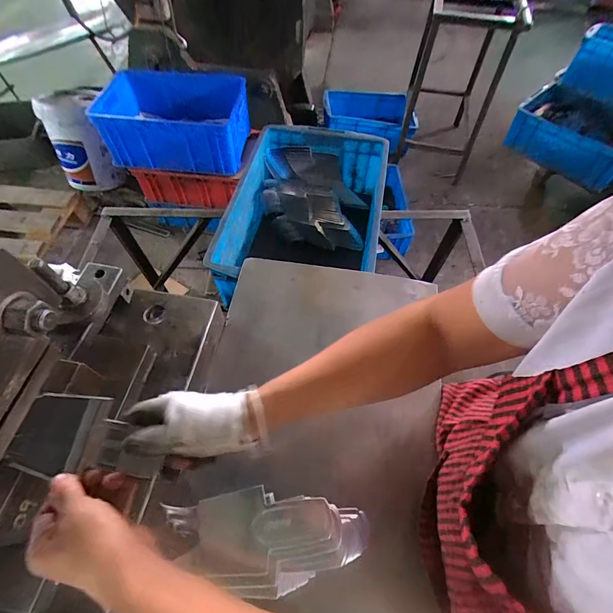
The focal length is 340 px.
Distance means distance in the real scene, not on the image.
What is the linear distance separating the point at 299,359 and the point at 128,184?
1564 millimetres

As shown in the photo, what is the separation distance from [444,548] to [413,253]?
4.009ft

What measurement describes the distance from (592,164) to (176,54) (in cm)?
164.6

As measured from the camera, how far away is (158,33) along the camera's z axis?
1259mm

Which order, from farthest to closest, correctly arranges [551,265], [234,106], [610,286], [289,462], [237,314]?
[234,106]
[237,314]
[289,462]
[551,265]
[610,286]

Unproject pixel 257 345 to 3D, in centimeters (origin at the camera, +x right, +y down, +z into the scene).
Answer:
(-7.9, 6.3, 54.7)

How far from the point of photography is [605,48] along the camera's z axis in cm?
123.9

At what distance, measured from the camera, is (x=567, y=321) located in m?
0.219

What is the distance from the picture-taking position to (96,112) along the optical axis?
3.904 ft

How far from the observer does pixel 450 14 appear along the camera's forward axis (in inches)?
48.40

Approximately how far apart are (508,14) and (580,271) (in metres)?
1.678

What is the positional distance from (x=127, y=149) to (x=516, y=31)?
146.4 cm

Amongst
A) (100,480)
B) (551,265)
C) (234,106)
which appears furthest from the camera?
(234,106)

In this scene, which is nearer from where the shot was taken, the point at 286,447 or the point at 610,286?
the point at 610,286

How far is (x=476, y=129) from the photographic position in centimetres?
158.6

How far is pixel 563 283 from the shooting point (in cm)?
22.2

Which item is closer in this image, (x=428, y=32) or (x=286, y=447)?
(x=286, y=447)

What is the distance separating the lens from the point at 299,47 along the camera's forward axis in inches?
56.68

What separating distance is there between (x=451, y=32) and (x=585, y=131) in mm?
1374

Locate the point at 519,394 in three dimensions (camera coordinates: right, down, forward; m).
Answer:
(0.163, 0.068, 0.258)

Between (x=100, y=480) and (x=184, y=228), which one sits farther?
(x=184, y=228)

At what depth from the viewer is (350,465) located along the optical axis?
0.449 metres

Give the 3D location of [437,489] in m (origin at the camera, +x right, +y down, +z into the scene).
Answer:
(0.155, 0.216, 0.398)
